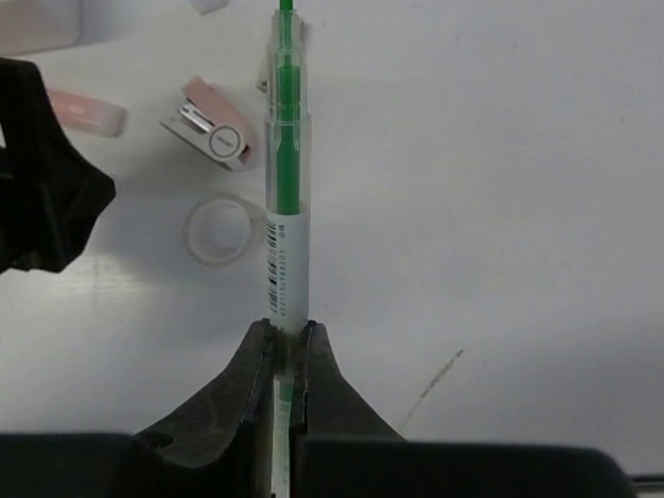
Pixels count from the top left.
what depth is the surface at 374,132 at
Measure in meters. A rough figure will do.
Roughly 0.39 m
From the camera, how far is the surface at 243,446 (meters)? A rough figure will do.
Roughly 0.07 m
In three-dimensional space, how far apart are the surface at 374,132 and the surface at 316,273 (meters)? A rough figure will do.
Roughly 0.10 m
Estimate, in the real 3D scene, the distance from the surface at 243,446 to the surface at 195,267. Measure in meters. A rough figure will do.
Roughly 0.33 m
